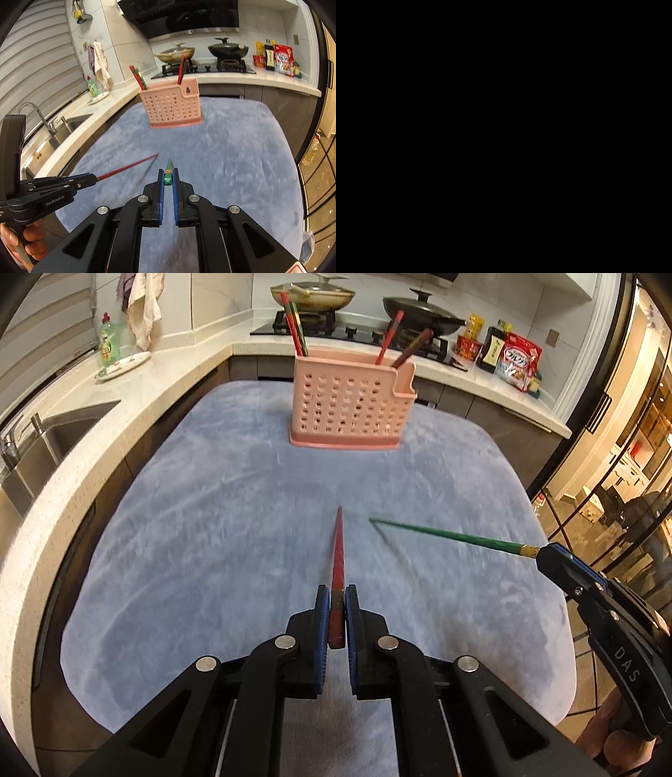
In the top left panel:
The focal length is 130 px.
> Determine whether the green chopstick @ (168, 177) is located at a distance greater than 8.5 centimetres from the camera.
Yes.
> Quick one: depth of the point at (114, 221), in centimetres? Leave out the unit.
6.2
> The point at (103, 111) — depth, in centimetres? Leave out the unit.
60.2
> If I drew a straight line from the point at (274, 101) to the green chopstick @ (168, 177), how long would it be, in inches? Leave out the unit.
34.5
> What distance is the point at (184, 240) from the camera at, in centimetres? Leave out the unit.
18.3
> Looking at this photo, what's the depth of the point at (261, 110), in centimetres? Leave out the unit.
42.0
